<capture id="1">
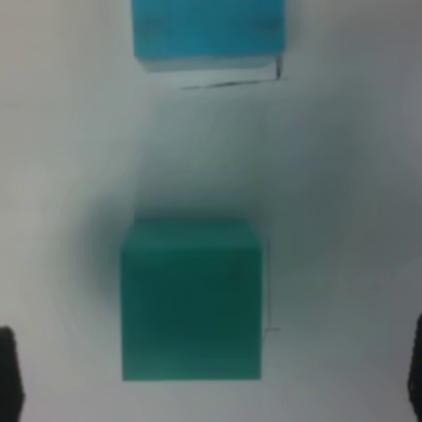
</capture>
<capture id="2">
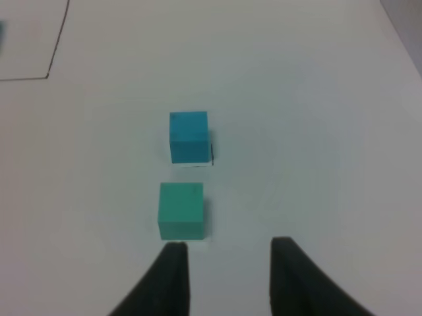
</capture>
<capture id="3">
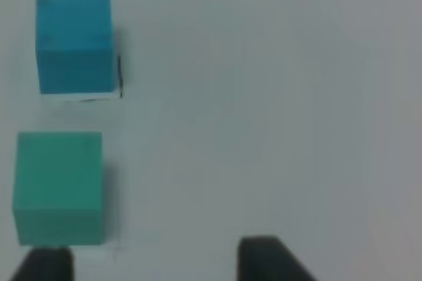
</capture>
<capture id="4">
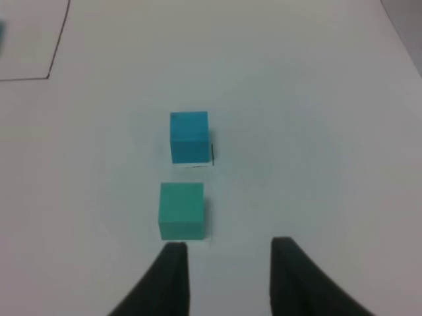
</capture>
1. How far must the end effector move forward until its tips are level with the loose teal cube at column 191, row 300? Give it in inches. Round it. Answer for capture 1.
1 in
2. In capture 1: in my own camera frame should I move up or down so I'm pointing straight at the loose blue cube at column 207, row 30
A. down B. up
B
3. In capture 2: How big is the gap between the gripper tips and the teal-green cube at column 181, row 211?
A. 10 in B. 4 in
A
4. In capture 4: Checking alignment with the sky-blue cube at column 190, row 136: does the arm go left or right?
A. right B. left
B
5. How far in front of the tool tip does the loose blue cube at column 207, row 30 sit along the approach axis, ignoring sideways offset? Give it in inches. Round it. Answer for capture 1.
2 in
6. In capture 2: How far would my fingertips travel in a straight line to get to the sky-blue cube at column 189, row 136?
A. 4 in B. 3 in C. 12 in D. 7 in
C
